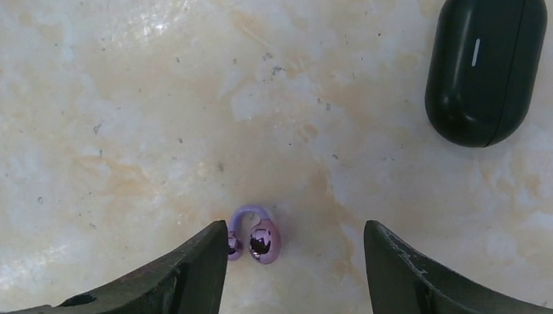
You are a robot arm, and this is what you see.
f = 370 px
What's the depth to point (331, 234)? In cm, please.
16.7
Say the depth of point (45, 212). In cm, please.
18.6
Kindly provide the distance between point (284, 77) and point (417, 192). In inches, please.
3.1
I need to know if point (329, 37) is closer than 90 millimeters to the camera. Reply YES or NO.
NO
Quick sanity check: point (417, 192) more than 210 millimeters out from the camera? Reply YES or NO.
NO
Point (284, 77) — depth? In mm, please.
166
